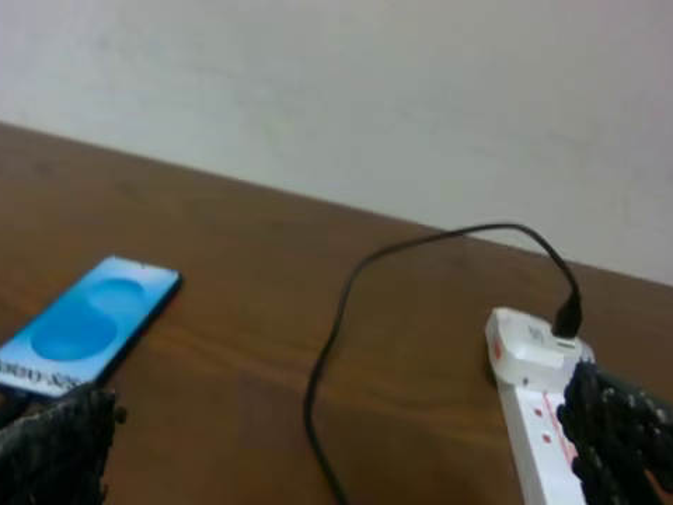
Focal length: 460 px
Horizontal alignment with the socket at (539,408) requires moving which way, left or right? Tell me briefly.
In this image, the socket at (539,408) sits on the gripper's right.

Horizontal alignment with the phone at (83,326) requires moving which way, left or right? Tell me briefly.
In this image, the phone at (83,326) sits on the gripper's left.

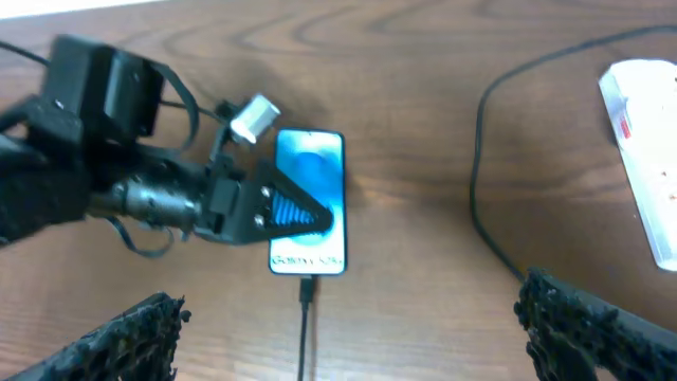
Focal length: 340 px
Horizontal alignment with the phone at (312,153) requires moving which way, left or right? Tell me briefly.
In this image, the phone at (312,153) sits on the gripper's left.

